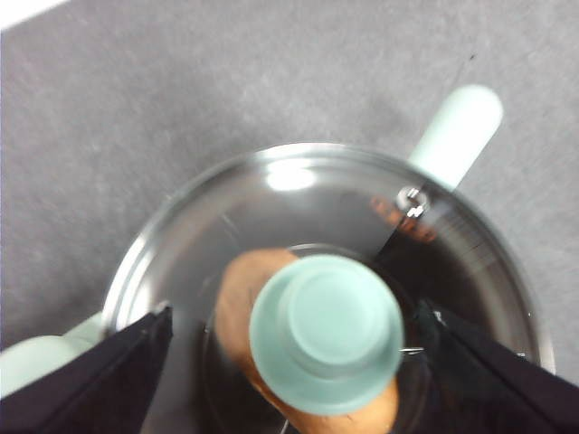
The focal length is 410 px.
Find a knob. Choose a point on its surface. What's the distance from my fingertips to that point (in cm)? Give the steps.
Where the fingertips would meet: pixel (299, 316), depth ≈ 12.3 cm
Knob: pixel (326, 331), depth ≈ 11.2 cm
Ahead = object depth - fingertip depth = 11.2 - 12.3 = -1.1 cm
Right of the fingertips ≈ 0.7 cm
Down from the fingertips ≈ 0.1 cm
Straight-line distance = √(ahead² + right² + down²) = √((-1.1)² + 0.7² + 0.1²) = 1.3 cm
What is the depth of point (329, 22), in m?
0.402
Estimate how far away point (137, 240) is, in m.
0.156
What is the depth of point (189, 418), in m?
0.161
